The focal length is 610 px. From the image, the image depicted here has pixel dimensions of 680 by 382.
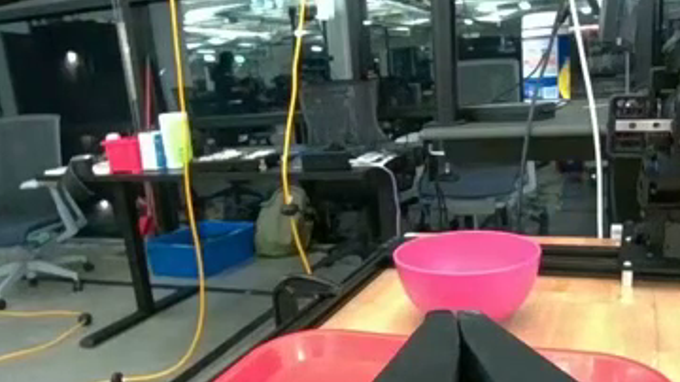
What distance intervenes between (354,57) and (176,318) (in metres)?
1.739

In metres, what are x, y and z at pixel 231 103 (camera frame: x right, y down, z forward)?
(-0.655, -0.532, 3.868)

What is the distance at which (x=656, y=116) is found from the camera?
1.899 ft

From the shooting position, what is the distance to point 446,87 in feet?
3.880

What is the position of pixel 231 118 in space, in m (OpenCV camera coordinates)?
(-0.635, -0.426, 3.746)

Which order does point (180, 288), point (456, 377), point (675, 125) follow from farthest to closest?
point (180, 288)
point (675, 125)
point (456, 377)

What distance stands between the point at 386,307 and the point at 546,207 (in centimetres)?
239.0

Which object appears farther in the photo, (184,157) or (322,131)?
(322,131)

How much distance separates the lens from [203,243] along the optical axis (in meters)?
3.305

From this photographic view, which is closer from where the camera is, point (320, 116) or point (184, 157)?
point (184, 157)

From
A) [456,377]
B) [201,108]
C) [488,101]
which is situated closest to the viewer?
[456,377]

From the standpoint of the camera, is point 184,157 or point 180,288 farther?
point 180,288

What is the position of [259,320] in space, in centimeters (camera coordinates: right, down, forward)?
(-34.2, 56.1, 265.3)

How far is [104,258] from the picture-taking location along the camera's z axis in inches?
144.56

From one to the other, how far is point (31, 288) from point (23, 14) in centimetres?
168.1

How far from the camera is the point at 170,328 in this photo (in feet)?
8.886

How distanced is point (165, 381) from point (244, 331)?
41.5 cm

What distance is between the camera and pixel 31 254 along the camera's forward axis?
3484mm

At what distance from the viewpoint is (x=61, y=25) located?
12.821 feet

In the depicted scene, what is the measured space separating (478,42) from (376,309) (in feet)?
9.888

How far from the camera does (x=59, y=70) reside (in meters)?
3.937

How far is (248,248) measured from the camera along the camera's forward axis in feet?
11.392

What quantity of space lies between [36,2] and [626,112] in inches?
159.26
